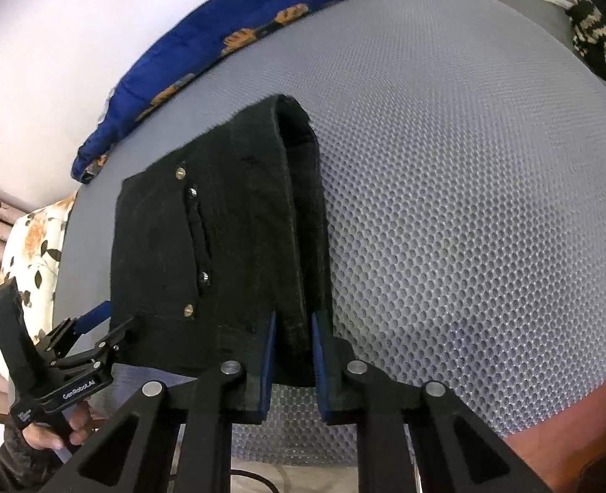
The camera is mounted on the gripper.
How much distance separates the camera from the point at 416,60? Seen from the camera, the point at 416,60 lies at a depth of 191 millimetres.
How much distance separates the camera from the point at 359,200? Seen from the camera, the point at 359,200 lies at a depth of 175 millimetres.
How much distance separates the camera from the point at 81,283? Seen from the camera, the point at 81,283 lies at a depth of 365 millimetres.
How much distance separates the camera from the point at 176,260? Seen from the camera, the point at 176,260 lies at a depth of 180 millimetres.
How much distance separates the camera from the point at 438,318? Seen from the camera, the point at 438,318 lies at a depth of 135 millimetres.
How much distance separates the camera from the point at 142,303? Seen from the camera, the point at 142,303 lies at a depth of 197 millimetres.
